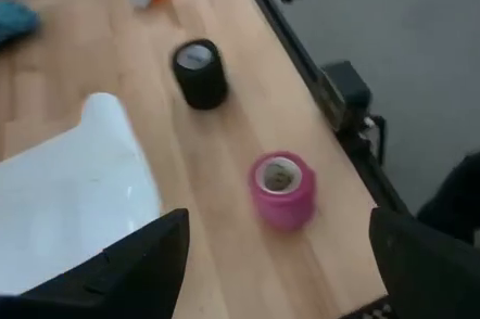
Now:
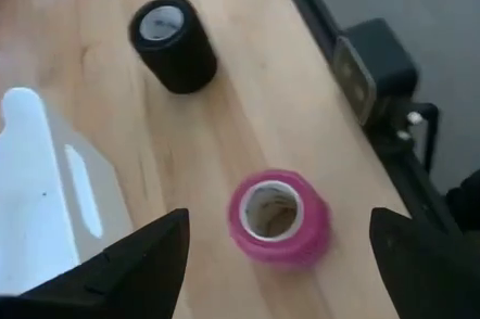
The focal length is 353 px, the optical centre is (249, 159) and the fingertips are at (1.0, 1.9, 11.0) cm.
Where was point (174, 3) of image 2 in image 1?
[204, 44]
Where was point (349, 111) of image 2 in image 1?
[325, 122]
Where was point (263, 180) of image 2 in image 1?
[273, 157]
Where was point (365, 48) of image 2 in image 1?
[337, 78]
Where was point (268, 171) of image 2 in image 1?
[277, 152]
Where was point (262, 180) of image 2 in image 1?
[273, 156]
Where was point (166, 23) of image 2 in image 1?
[195, 58]
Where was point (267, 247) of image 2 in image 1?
[276, 198]
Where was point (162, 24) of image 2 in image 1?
[193, 58]
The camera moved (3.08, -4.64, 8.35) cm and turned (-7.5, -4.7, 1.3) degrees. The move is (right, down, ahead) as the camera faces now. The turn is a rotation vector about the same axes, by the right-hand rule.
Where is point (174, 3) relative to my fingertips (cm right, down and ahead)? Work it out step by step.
In image 1: (204, 44)
Lens distortion: small
With the camera's turn undone = (204, 44) rotated by (7.5, 4.7, -1.3) degrees = (228, -8)
Shift in x = 228 - 174 = 54 px
Pixels from centre = 228 - 249 = -21 px
Depth = (focal length · move right - pixels from centre · move ahead) / shift = (353 · 3.08 - (-21) · 8.35) / 54 = (1087.24 - (-175.35)) / 54 = 1262.59 / 54 = 23.4 cm
Right of the camera = (x - centre x) · depth / focal length = (174 - 249) · 23.4 / 353 = -5.0 cm
Down from the camera = (y - centre y) · depth / focal length = (3 - 159) · 23.4 / 353 = -10.3 cm
From the fingertips = (right, down, depth) - fingertips = (-5.0, -10.3, 23.4) - (1.0, 1.9, 11.0) = (-6.0, -12.2, 12.4) cm
Between the fingers? no
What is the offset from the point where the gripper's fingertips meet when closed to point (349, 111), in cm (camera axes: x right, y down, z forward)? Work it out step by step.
In image 1: (325, 122)
Lens distortion: small
With the camera's turn undone = (325, 122) rotated by (7.5, 4.7, -1.3) degrees = (357, 71)
Shift in y = 71 - 111 = -40 px
Pixels from centre = 71 - 159 = -88 px
Depth = (focal length · move down - pixels from centre · move ahead) / shift = (353 · (-4.64) - (-88) · 8.35) / (-40) = (-1637.92 - (-734.8)) / (-40) = -903.12 / (-40) = 22.6 cm
Right of the camera = (x - centre x) · depth / focal length = (349 - 249) · 22.6 / 353 = 6.4 cm
Down from the camera = (y - centre y) · depth / focal length = (111 - 159) · 22.6 / 353 = -3.1 cm
From the fingertips = (right, down, depth) - fingertips = (6.4, -3.1, 22.6) - (1.0, 1.9, 11.0) = (5.4, -5.0, 11.6) cm
Between the fingers? no
